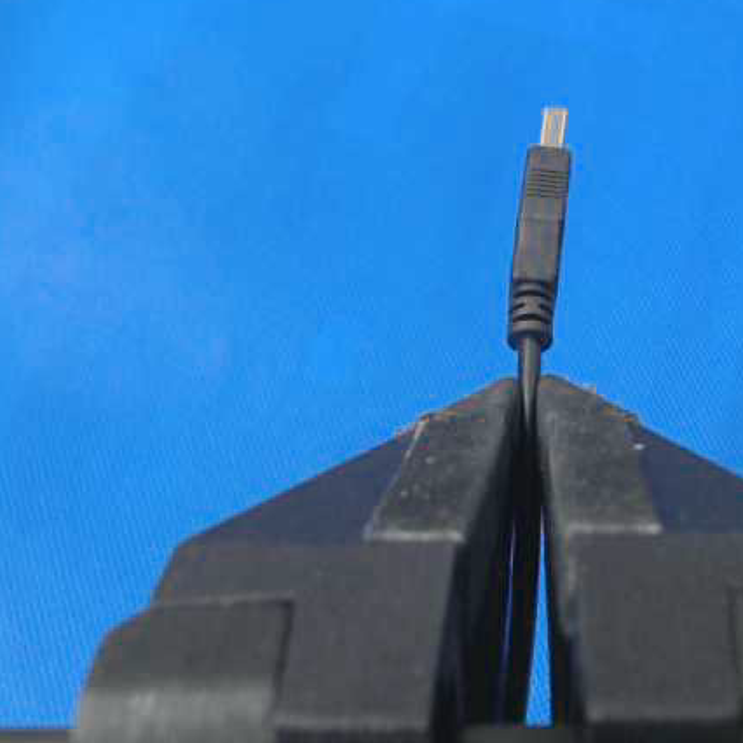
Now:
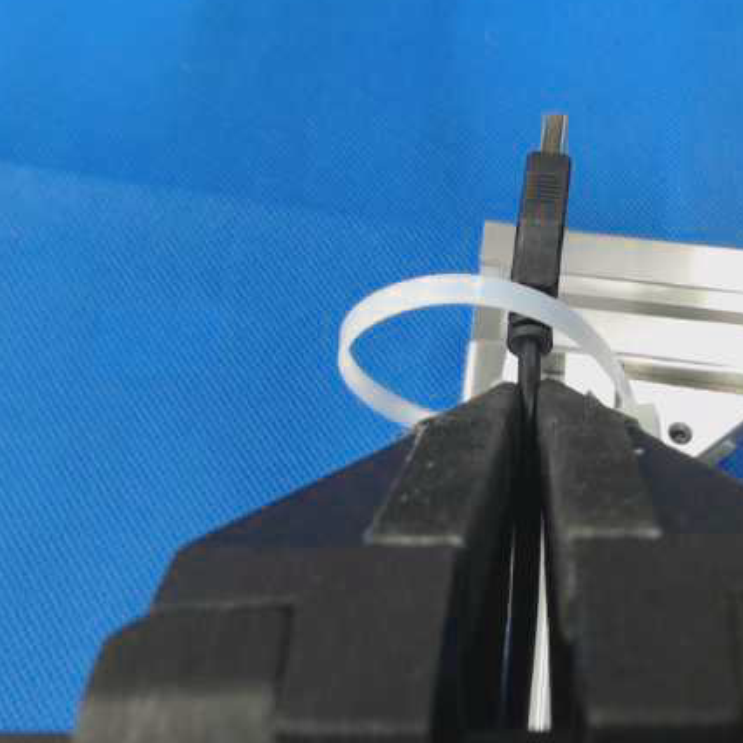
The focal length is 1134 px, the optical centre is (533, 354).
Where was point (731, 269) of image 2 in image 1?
out of view
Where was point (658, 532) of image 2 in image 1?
on the gripper
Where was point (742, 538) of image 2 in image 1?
on the gripper
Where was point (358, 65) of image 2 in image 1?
out of view
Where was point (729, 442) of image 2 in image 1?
out of view
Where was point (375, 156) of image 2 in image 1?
out of view
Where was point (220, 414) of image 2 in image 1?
out of view
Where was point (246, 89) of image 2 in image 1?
out of view
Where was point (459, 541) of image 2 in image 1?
on the gripper
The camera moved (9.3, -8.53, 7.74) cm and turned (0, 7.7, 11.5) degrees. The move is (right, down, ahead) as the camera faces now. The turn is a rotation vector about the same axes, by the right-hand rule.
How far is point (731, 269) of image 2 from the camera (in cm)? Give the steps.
Match in image 1: out of view, so can't triangulate
Depth ≈ 22.6 cm
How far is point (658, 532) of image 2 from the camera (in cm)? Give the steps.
Match in image 1: it moves with the camera, so can't triangulate
Depth ≈ 9.5 cm
